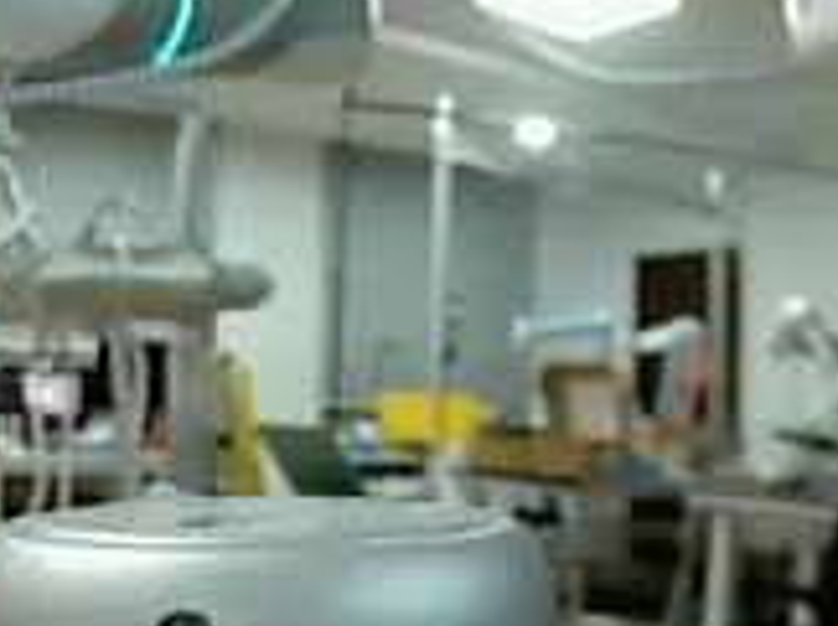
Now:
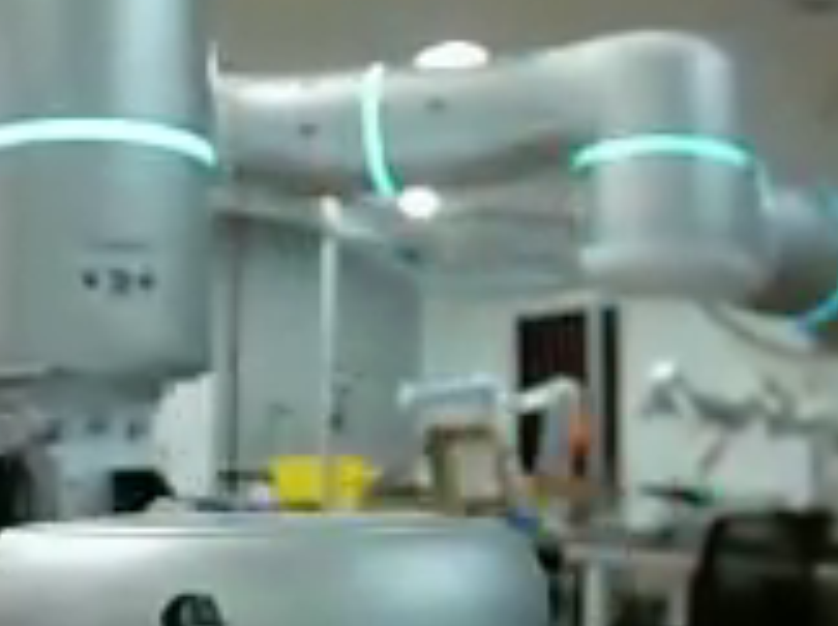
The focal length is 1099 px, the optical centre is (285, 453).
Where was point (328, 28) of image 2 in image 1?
out of view
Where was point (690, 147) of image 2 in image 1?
out of view
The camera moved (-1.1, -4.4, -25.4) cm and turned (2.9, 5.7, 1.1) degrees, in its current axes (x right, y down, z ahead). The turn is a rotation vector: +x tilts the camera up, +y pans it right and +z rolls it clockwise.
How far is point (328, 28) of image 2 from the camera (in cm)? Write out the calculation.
Match in image 1: out of view, so can't triangulate
Depth by eye ≈ 376.0 cm
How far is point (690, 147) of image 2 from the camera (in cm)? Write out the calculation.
Match in image 1: out of view, so can't triangulate
Depth by eye ≈ 68.2 cm
